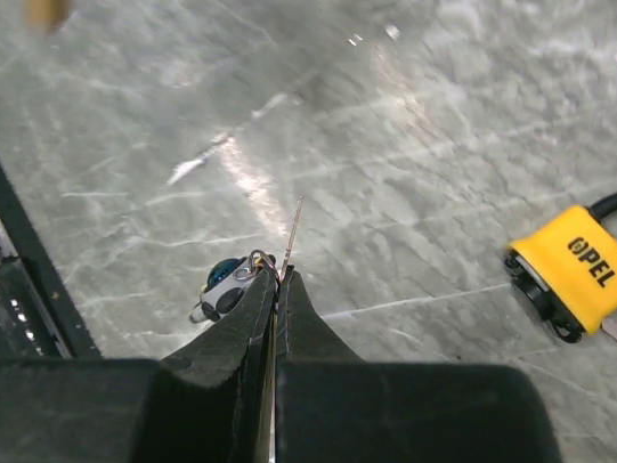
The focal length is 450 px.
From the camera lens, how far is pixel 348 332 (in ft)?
0.800

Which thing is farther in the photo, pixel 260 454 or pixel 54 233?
pixel 54 233

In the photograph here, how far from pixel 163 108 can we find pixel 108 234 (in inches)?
3.40

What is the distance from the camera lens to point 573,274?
0.623ft

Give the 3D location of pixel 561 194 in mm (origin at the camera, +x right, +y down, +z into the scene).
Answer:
(121, -18, 216)

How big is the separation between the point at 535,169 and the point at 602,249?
0.161 ft

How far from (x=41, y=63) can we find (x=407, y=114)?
0.242m

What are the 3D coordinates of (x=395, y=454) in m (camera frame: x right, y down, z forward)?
(0.006, 0.015, 0.030)

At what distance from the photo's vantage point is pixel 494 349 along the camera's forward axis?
226 mm

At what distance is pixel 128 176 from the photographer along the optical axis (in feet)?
0.904

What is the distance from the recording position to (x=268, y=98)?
25.1cm

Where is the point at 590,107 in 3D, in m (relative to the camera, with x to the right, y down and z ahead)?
(0.132, -0.058, 0.211)

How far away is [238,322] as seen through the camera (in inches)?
3.82

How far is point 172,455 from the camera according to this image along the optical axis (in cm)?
3.9

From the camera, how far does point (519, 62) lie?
21.8 centimetres

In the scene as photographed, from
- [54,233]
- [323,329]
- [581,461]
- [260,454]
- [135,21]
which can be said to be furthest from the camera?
[54,233]

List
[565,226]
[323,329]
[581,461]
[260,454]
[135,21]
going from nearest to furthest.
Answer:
1. [260,454]
2. [323,329]
3. [565,226]
4. [581,461]
5. [135,21]

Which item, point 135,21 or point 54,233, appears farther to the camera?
point 54,233

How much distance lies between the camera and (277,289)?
124 millimetres

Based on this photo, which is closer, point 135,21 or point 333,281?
point 333,281

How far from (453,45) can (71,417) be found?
239 mm

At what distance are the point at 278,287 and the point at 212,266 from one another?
14.5 centimetres

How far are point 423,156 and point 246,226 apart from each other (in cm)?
10.4
